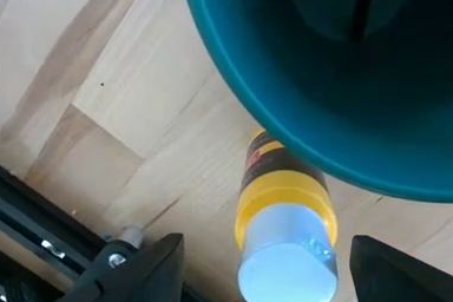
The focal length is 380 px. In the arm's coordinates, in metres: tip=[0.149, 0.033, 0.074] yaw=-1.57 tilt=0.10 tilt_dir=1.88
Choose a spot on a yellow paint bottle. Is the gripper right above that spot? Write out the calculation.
Yellow paint bottle: pixel (287, 222)
Spot straight below the gripper: (266, 250)
Offset right in the picture ≈ 0.006 m
Offset up in the picture ≈ 0.008 m
Picture right, in the arm's axes = (cos(yaw), sin(yaw)) = (cos(-1.57), sin(-1.57)) = (0.001, -1.000)
Picture up, in the arm's axes = (-sin(yaw), cos(yaw)) = (1.000, 0.001)
Move = offset right · picture right + offset up · picture up = 0.006 · (0.001, -1.000) + 0.008 · (1.000, 0.001) = (0.008, -0.006) m
Goal = tip + move = (0.149, 0.033) + (0.008, -0.006) = (0.157, 0.027) m
Distance to move = √(0.008² + (-0.006)²) = 0.010 m
Lined up (within 0.02 m)? 0.010 < 0.02, so yes
